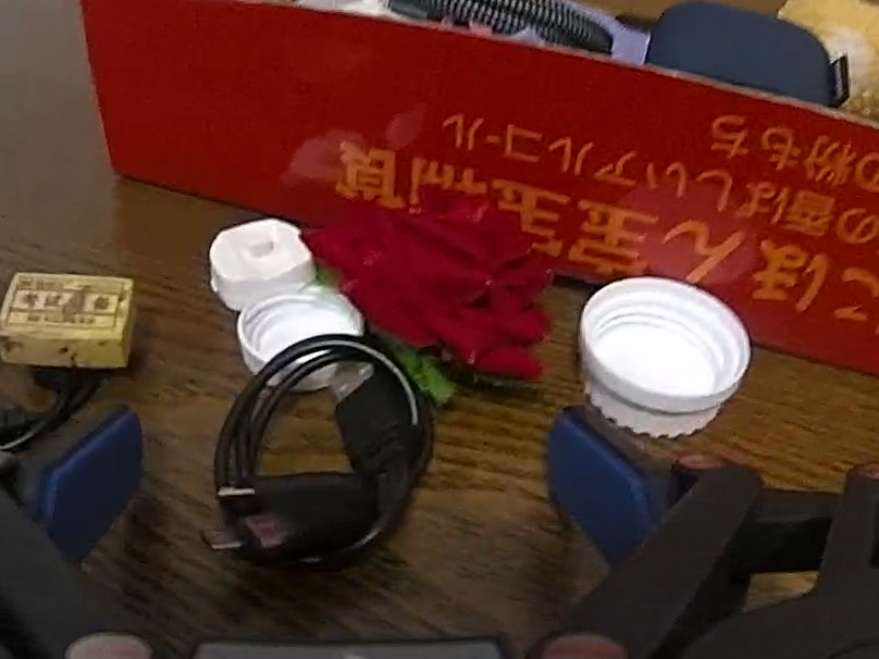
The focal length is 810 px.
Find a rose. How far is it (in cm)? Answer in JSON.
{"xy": [454, 278], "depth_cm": 16.8}
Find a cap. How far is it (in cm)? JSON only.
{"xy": [665, 352], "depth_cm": 17.2}
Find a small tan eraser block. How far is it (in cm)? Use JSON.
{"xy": [54, 318], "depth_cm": 17.9}
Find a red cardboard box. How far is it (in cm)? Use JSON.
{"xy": [858, 245], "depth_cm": 16.3}
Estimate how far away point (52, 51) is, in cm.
36.4
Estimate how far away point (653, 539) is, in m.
0.075
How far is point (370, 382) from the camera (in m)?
0.171
